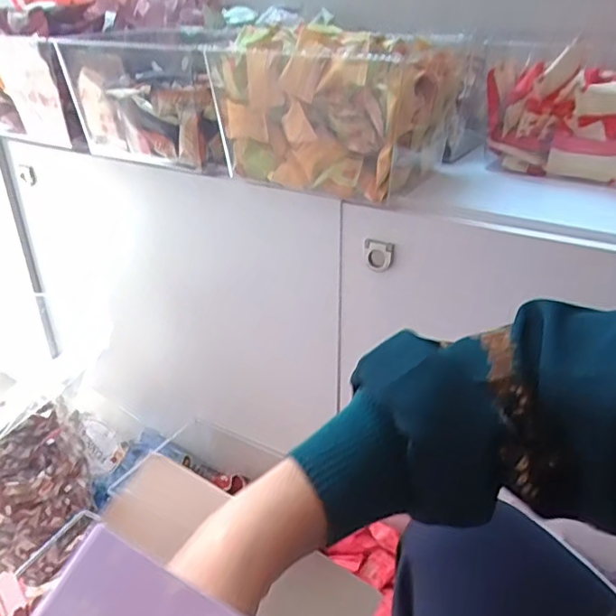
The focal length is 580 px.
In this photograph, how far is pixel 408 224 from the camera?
0.637 metres

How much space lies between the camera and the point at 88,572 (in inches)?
8.68

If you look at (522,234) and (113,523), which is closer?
(113,523)

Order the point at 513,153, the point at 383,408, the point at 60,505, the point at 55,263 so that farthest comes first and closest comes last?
the point at 55,263
the point at 60,505
the point at 513,153
the point at 383,408

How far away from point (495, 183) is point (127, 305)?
0.637 meters

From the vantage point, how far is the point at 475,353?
30.9 cm

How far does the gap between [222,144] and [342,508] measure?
528 mm

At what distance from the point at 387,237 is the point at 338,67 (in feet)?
0.630

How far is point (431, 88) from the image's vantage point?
652 mm

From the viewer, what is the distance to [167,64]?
0.824 m

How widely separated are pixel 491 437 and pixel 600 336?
7.4 centimetres

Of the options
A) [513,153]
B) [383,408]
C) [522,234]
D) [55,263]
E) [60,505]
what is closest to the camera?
[383,408]

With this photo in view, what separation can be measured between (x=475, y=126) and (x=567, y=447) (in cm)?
65.5

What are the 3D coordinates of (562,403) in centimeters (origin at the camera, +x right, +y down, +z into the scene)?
(12.2, 4.6, 27.7)

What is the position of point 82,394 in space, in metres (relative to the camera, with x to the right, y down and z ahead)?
(-0.443, 0.170, 1.131)

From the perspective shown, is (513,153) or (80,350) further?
(80,350)

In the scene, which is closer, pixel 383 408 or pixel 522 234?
pixel 383 408

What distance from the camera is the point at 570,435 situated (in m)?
0.286

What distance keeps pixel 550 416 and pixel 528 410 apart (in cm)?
1.0

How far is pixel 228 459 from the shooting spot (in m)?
1.002

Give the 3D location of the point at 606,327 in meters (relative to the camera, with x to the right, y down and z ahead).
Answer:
(0.153, 0.010, 0.295)

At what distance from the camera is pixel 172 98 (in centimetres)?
70.4

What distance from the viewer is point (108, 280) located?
1.005 meters
